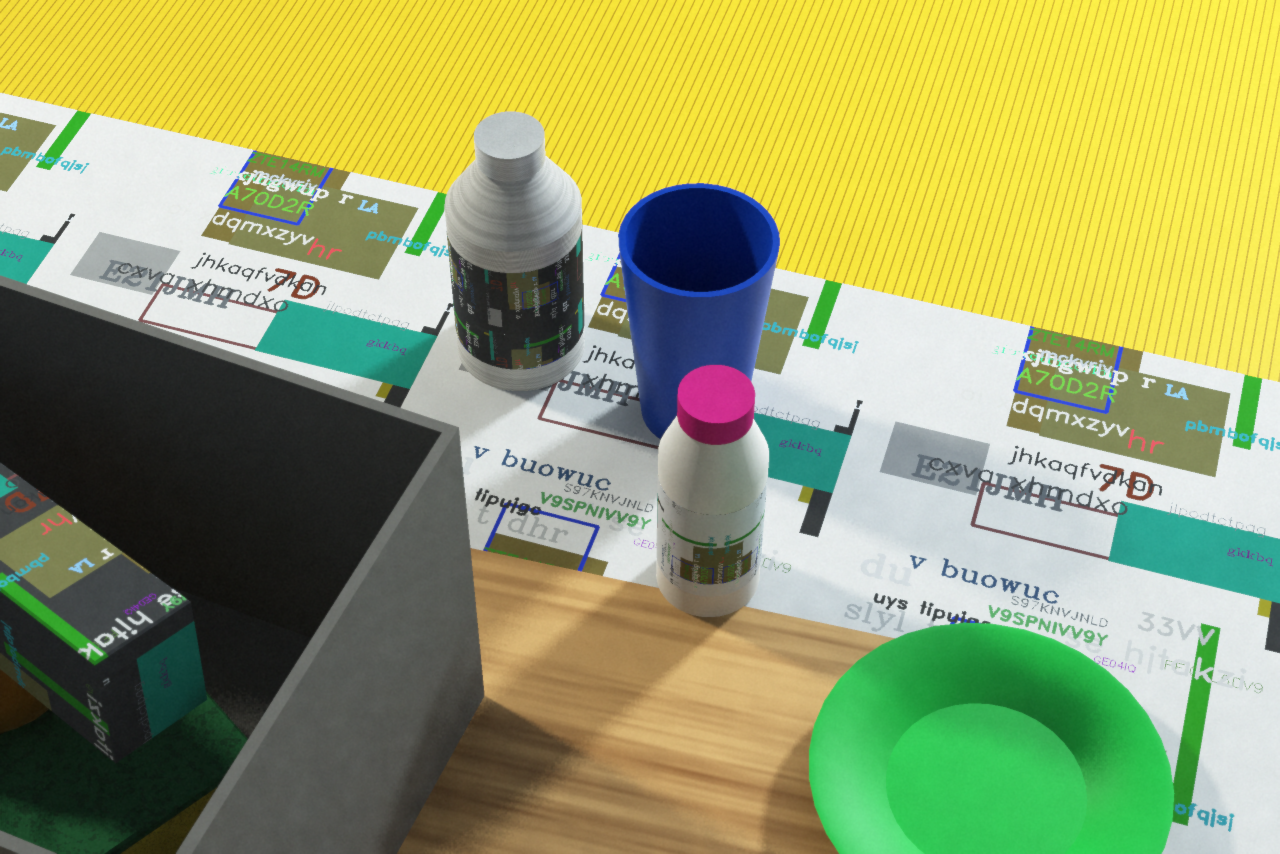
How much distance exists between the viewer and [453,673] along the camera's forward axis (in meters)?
0.81

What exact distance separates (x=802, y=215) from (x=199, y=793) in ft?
3.97

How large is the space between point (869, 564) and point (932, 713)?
0.08 m

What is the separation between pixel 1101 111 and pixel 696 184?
1197 millimetres

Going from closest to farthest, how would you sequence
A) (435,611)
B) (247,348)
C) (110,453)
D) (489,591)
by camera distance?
1. (435,611)
2. (110,453)
3. (489,591)
4. (247,348)

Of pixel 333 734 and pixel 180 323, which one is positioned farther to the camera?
pixel 180 323

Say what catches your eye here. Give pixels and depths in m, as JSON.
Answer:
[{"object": "plate", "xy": [987, 751], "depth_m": 0.836}, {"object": "cup", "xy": [694, 258], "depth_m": 0.924}]

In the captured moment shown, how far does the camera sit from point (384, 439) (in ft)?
2.44

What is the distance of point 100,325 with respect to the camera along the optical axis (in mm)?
764

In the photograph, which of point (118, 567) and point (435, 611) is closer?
point (118, 567)

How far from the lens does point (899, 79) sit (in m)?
2.03

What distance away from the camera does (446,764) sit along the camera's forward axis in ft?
2.74

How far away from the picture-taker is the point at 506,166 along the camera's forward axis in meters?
0.88

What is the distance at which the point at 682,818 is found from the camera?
821mm

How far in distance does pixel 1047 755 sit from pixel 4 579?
40.7cm

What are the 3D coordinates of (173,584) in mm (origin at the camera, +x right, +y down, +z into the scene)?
(-198, 67, 886)

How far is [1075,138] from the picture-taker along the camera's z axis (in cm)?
197.7

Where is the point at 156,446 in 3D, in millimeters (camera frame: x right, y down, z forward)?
(-187, 8, 810)
